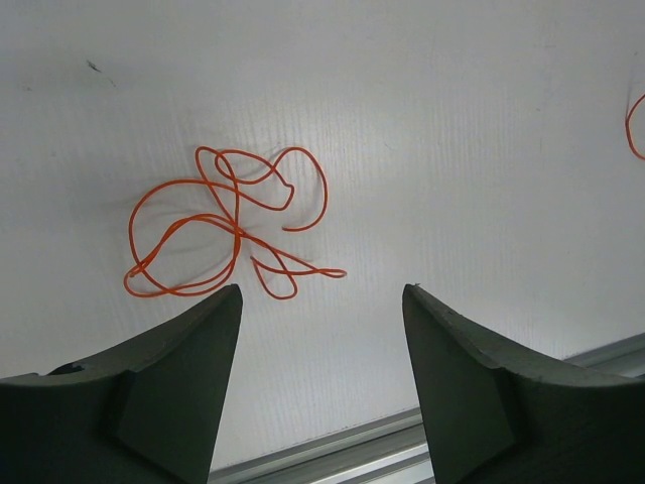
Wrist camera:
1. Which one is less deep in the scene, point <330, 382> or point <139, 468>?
point <139, 468>
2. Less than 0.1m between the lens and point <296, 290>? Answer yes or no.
no
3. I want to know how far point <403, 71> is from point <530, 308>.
approximately 0.223m
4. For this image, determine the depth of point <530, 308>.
approximately 0.335m
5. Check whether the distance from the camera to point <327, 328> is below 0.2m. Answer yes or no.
no
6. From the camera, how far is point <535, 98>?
approximately 0.286m
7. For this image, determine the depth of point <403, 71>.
approximately 0.252m
